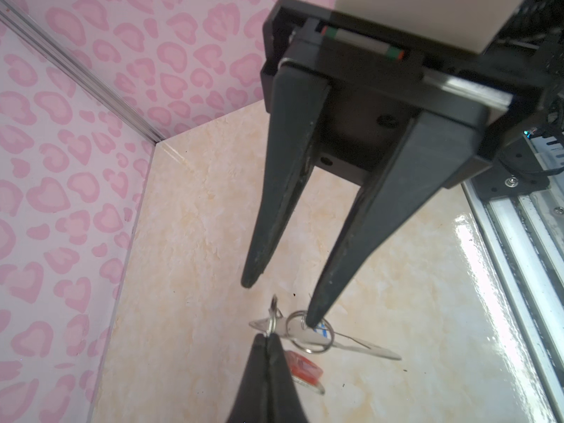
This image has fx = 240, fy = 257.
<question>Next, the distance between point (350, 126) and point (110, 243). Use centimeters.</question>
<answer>67.4 cm or so.</answer>
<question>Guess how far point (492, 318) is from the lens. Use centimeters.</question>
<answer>I'd say 30.2 cm.</answer>
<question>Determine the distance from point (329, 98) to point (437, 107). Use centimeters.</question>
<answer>Around 3.6 cm.</answer>
